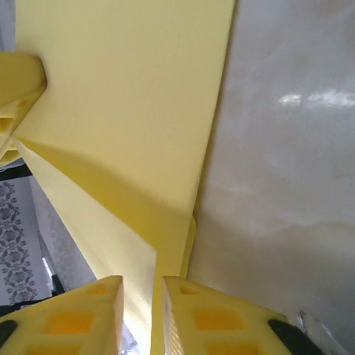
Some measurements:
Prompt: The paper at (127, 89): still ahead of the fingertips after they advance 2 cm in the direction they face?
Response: Yes

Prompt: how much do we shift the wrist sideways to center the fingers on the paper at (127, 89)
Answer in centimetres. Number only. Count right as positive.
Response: -0.6

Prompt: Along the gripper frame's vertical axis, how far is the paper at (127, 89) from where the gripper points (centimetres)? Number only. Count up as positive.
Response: 5.5

